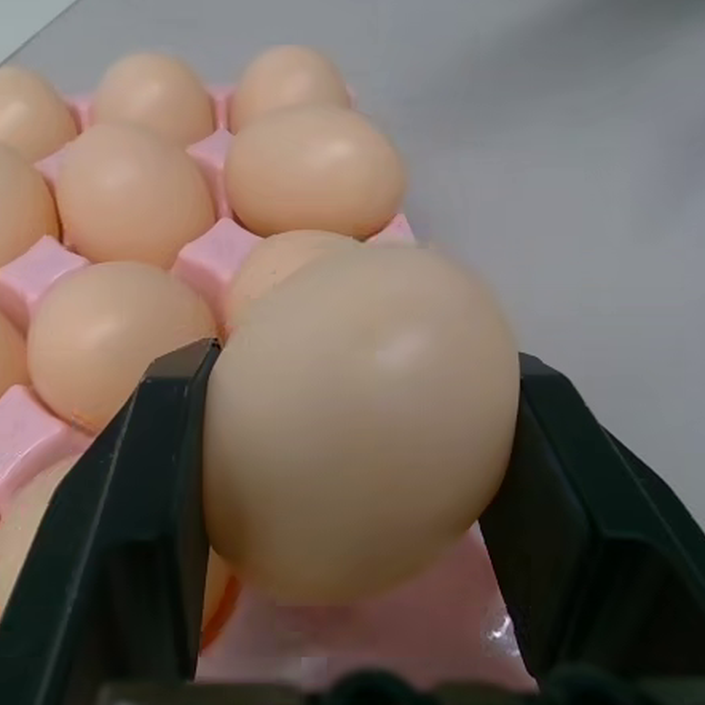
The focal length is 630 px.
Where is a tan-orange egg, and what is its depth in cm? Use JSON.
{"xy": [366, 382], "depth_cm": 6.9}
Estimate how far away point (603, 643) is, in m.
0.07
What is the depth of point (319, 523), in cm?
7.1
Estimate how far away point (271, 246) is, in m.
0.13
